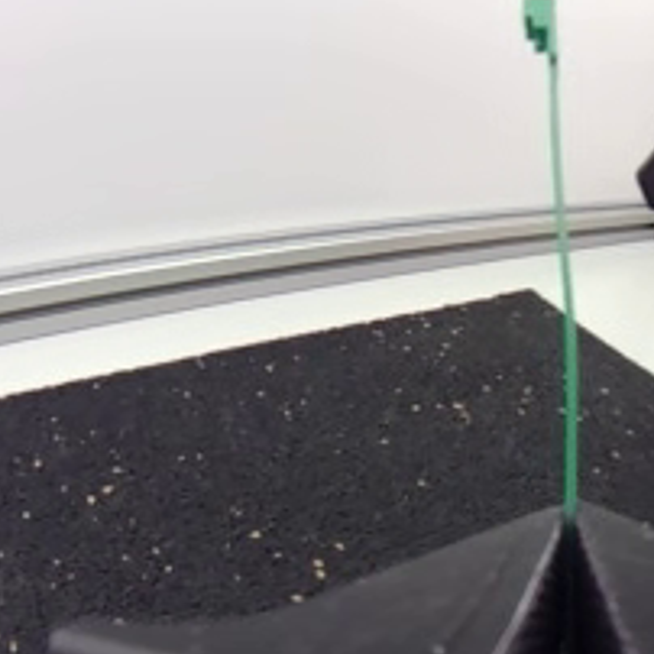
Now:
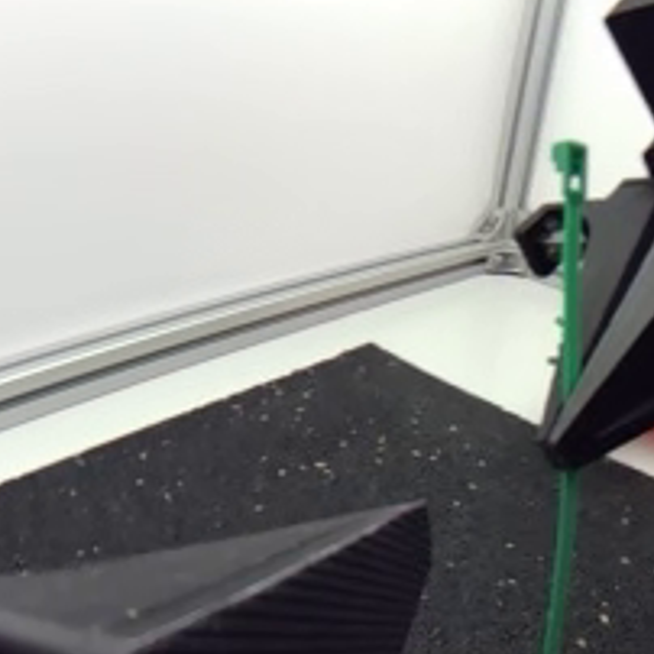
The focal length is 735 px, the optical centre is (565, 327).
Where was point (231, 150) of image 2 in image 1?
[409, 70]
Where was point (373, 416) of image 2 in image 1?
[522, 364]
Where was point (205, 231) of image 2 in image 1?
[371, 149]
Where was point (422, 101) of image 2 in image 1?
[613, 51]
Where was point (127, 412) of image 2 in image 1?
[261, 321]
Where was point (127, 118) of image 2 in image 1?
[303, 21]
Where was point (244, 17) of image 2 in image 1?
out of view
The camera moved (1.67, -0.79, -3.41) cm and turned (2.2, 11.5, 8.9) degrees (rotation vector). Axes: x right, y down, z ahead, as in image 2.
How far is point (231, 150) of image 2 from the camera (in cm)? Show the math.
Same point in image 1: (409, 70)
Lens distortion: too large to triangulate
Depth ~ 59.8 cm
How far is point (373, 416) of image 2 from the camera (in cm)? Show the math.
Same point in image 1: (522, 364)
Lens distortion: small
Corrected for the turn = (522, 364) rotated by (-2.2, -11.5, -8.9) degrees = (379, 412)
Parallax in x = 379 - 373 = 6 px, too small to triangulate
Depth ~ 54.6 cm
